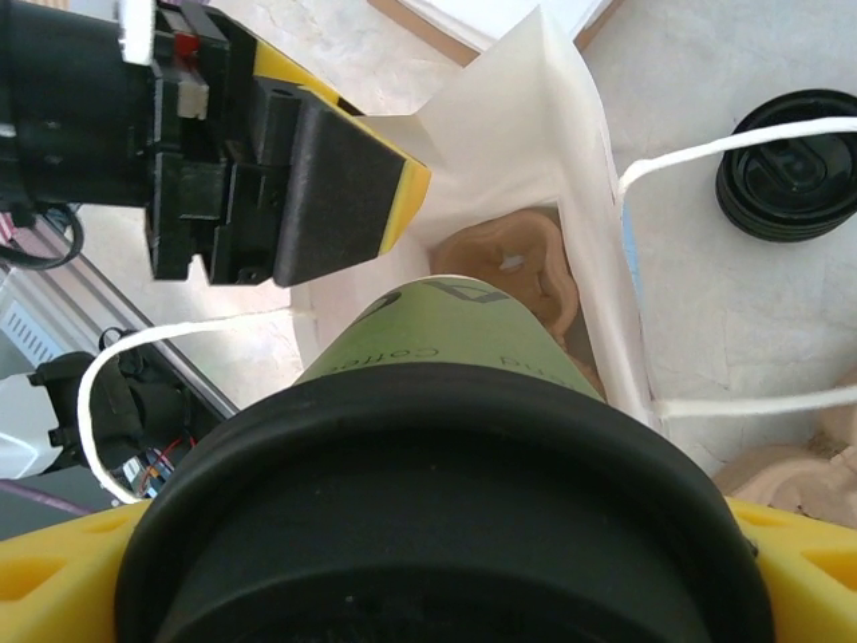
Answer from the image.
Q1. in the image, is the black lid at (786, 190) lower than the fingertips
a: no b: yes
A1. a

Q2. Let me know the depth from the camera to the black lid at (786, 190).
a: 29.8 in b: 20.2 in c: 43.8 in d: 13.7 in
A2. d

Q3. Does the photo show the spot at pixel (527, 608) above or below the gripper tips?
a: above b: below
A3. b

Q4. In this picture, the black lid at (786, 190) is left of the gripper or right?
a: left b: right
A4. b

